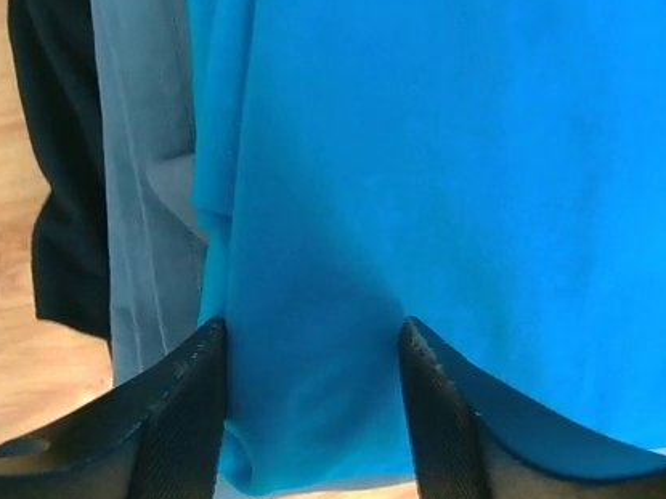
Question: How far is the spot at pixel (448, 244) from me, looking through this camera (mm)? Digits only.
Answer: 164

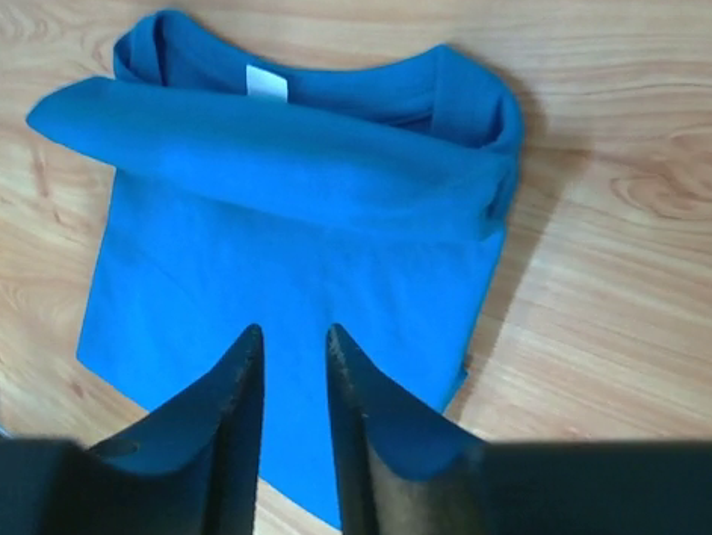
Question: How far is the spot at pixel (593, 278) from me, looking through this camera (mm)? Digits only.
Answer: 212

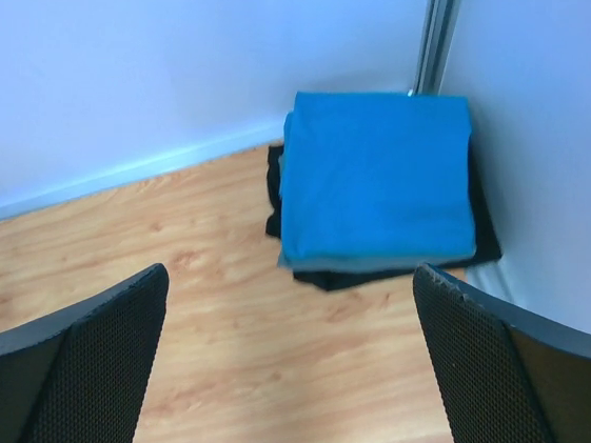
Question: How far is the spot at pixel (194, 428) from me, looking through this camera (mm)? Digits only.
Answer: 497

